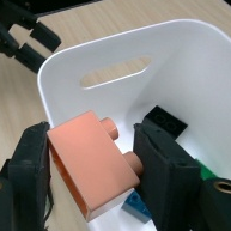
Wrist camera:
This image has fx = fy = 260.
What's the range from the camera to point (147, 20)? Round it. 51 centimetres
Given the salmon brick @ (91, 163) and point (56, 105), return the one closer to the camera. The salmon brick @ (91, 163)
Who's closer to the camera, point (66, 79) or point (181, 57)? Point (66, 79)
What's the z-distance of point (168, 126) from the camera? Round it. 34 centimetres
I want to know how far point (105, 90) is from the camera. Round it. 30 centimetres
In three-dimensional space, how far apart are point (105, 90) and the salmon brick @ (91, 163)? Round it. 22 centimetres
How far into the scene is point (169, 43), counting from the camera? Round it. 28 centimetres
I want to know how far point (168, 126) is from point (169, 43). Round it. 11 centimetres
